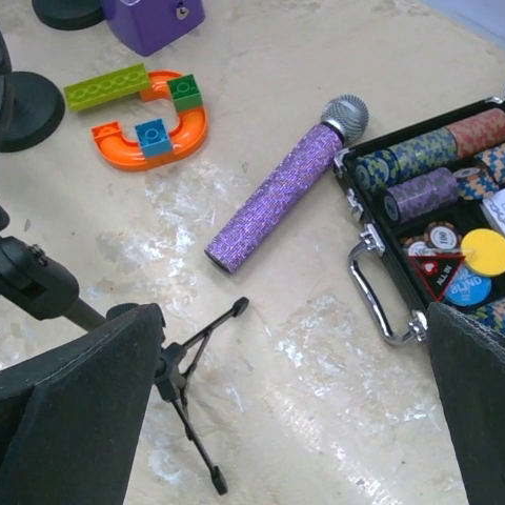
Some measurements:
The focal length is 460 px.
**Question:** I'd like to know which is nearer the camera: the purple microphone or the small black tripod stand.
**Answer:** small black tripod stand

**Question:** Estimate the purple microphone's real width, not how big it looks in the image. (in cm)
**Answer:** 3.9

